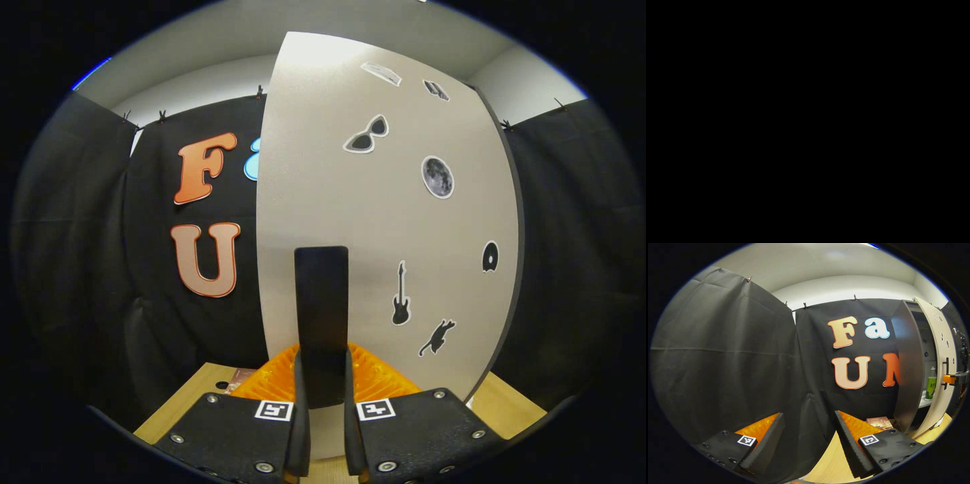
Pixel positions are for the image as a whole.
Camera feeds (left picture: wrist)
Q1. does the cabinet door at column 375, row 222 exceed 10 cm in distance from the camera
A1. Yes.

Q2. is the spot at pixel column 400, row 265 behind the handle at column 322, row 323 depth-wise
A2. Yes.

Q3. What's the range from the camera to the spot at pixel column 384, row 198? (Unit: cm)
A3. It's 13.1 cm away.

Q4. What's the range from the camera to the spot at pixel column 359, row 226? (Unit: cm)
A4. Roughly 13.0 cm.

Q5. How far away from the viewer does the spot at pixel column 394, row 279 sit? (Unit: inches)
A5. That's 5.4 in.

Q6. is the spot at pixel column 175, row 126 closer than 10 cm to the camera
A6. No.

